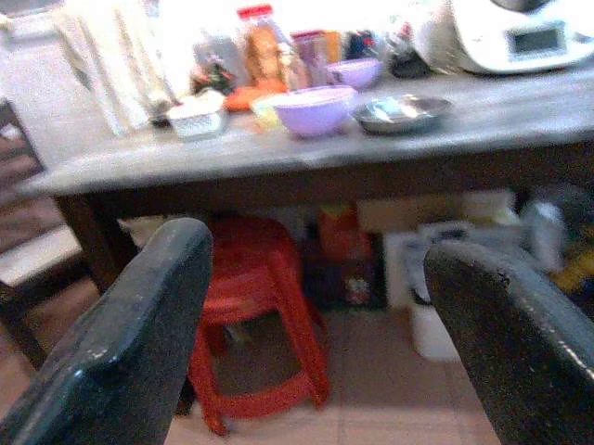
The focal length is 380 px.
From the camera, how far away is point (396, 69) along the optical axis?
1.002 metres

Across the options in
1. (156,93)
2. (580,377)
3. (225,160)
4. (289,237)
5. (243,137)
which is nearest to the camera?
(580,377)

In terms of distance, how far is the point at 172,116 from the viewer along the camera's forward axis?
747 millimetres

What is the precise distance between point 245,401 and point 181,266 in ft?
3.007

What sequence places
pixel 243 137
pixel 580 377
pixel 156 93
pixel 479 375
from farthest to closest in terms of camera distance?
pixel 156 93 → pixel 243 137 → pixel 479 375 → pixel 580 377

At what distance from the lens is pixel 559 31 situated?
773 mm

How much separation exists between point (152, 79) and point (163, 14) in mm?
192

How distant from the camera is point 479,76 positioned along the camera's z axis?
2.848 ft

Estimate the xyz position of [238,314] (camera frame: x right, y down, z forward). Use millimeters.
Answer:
(-132, 196, 794)

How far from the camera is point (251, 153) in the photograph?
61.8 cm

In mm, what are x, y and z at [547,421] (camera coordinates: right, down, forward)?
(41, 33, 62)

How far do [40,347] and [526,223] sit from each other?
1344 mm

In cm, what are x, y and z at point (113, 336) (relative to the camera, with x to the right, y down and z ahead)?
(-2.9, 1.8, 5.9)

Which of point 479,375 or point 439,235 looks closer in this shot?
point 479,375

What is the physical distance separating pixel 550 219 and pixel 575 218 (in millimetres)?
74

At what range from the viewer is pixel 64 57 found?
1214mm

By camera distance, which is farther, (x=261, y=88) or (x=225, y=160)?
(x=261, y=88)

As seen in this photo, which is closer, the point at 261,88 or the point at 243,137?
the point at 243,137

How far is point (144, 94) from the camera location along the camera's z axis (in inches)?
47.55

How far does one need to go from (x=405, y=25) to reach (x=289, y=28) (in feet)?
1.090

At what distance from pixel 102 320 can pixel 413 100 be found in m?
0.669

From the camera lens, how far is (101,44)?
1.136 metres

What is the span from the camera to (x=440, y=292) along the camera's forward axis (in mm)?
99
